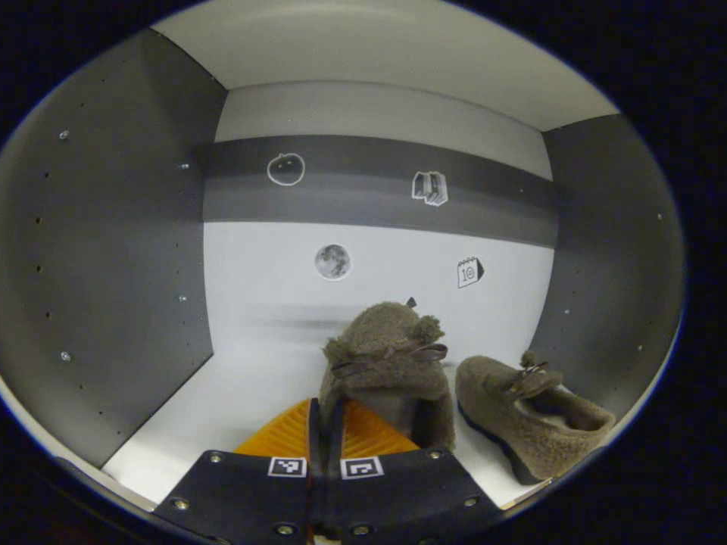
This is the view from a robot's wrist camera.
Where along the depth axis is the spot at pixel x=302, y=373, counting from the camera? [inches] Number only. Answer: 11.7
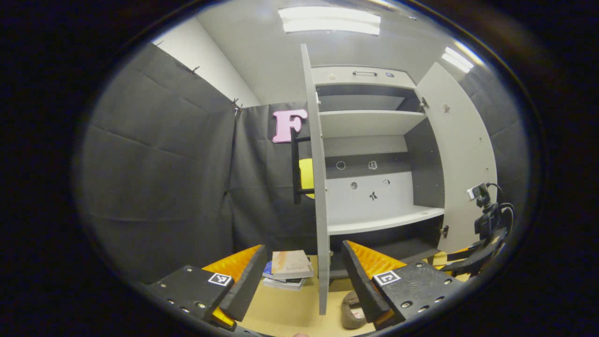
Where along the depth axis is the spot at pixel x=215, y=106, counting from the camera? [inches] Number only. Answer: 40.3
